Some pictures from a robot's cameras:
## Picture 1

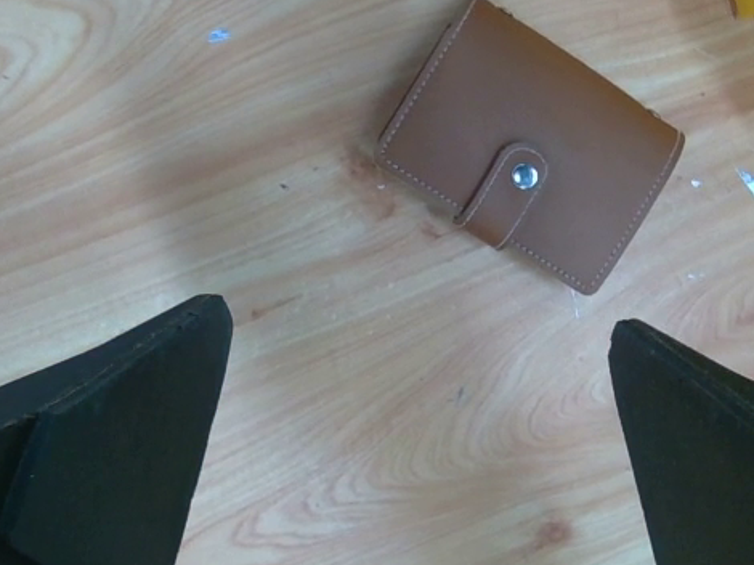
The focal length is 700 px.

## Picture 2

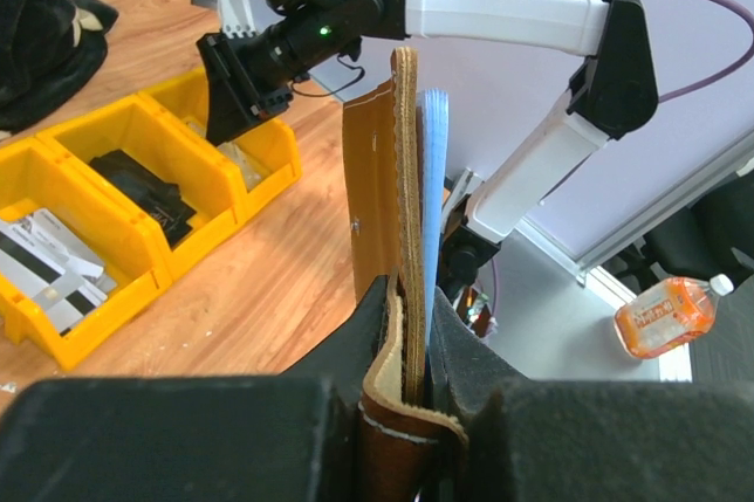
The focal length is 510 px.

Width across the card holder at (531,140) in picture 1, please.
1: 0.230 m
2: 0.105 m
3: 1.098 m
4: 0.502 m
2
